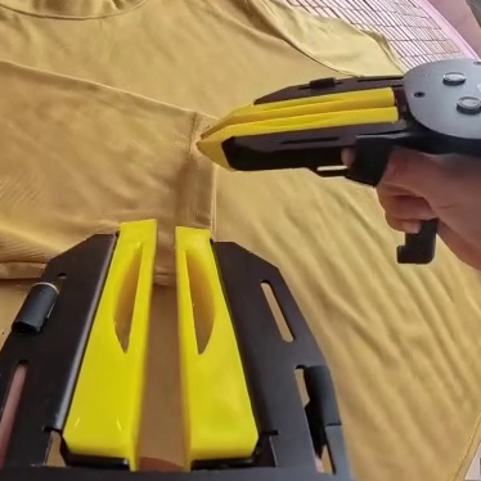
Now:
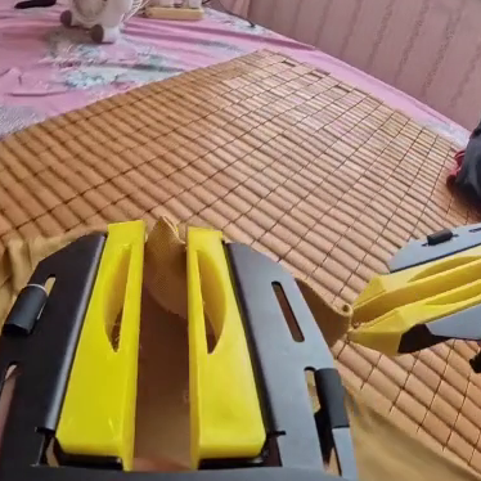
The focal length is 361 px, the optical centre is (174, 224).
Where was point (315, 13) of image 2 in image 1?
out of view
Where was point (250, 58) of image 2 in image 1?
out of view
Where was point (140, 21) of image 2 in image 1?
out of view
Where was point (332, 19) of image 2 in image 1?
out of view
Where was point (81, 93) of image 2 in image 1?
out of view
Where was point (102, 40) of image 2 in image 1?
out of view
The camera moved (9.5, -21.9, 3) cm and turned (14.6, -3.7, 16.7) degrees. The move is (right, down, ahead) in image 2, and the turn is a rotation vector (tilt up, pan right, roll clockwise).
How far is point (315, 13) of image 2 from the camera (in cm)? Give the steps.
Match in image 1: out of view, so can't triangulate
Depth ≈ 139.6 cm
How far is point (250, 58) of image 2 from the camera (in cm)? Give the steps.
Match in image 1: out of view, so can't triangulate
Depth ≈ 88.9 cm
